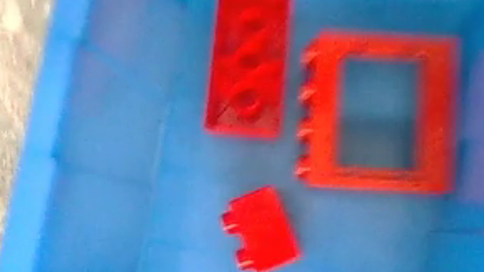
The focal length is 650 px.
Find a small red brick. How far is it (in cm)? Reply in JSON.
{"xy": [264, 233], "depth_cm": 25.9}
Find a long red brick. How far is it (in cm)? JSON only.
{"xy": [249, 58], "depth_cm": 27.7}
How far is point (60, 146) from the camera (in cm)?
18.8
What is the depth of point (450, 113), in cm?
26.5
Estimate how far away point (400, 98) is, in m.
0.292
